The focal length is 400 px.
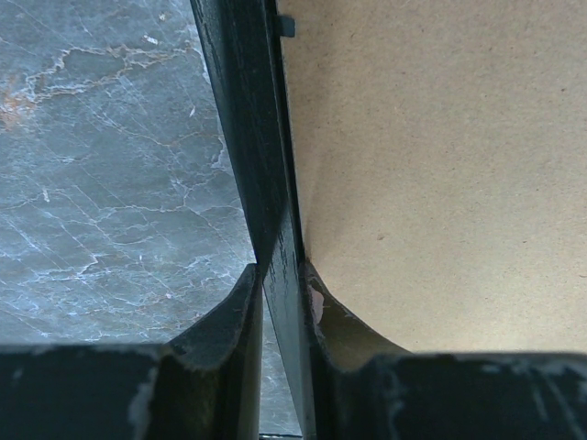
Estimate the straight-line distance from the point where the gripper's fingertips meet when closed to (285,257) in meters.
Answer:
0.005

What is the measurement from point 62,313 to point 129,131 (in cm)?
14.0

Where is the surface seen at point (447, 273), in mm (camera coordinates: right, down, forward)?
(59, 20, 152)

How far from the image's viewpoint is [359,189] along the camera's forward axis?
12.4 cm

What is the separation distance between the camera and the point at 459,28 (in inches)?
3.40

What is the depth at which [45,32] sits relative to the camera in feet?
0.324

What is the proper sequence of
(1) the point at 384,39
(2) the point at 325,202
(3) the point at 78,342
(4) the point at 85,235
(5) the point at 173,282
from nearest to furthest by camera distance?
(1) the point at 384,39
(2) the point at 325,202
(4) the point at 85,235
(5) the point at 173,282
(3) the point at 78,342

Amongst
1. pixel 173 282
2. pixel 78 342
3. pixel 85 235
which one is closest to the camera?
pixel 85 235

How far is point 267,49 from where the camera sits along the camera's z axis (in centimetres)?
9.4

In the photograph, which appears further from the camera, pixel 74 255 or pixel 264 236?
pixel 74 255

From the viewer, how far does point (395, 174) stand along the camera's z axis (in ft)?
0.389

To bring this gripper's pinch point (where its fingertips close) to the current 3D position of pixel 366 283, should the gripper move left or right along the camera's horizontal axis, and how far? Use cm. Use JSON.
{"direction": "right", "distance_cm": 3.4}

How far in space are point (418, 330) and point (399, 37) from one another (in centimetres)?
13.9

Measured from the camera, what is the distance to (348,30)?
89 millimetres

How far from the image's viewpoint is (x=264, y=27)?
9.1 cm

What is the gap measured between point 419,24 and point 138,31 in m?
0.067

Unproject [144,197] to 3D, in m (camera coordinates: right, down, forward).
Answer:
(-0.054, -0.008, 0.141)

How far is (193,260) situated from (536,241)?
0.425ft

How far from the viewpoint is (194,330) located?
0.276 ft

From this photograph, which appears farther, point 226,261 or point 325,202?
point 226,261

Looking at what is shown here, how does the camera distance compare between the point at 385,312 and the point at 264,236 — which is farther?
the point at 385,312

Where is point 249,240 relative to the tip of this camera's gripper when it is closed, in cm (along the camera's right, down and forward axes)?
(-1.3, -1.1, 0.7)

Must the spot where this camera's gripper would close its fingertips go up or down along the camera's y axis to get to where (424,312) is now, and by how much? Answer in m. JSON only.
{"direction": "down", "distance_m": 0.021}

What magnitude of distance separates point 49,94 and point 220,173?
2.14 inches

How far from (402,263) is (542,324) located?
78 millimetres

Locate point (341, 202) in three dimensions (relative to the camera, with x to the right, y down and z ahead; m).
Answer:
(0.015, -0.006, 0.129)

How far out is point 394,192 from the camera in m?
0.124
